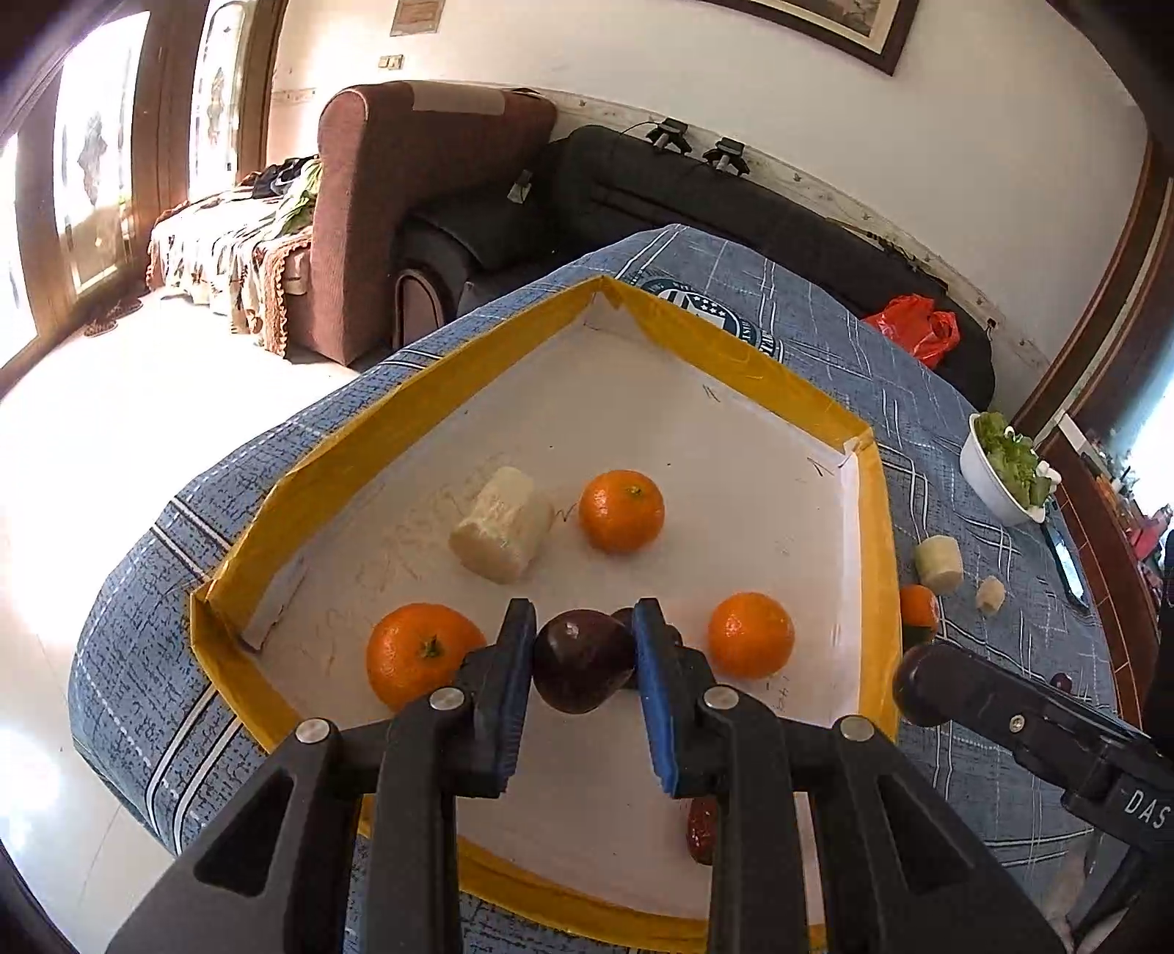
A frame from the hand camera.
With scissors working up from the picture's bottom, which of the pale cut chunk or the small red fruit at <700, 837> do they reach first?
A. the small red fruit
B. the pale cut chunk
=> A. the small red fruit
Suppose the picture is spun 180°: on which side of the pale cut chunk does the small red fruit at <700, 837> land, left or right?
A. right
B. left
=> B. left
